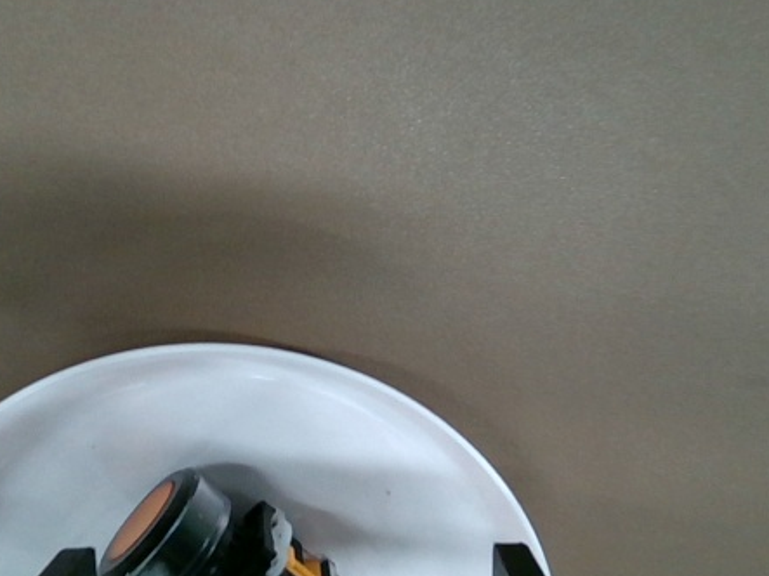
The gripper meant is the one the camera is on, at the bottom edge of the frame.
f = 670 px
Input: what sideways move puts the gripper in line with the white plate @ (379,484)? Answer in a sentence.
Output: The horizontal offset in the image from the tool tip to the white plate @ (379,484) is 2.2 cm to the right.
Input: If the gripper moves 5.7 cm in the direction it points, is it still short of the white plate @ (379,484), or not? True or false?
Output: False
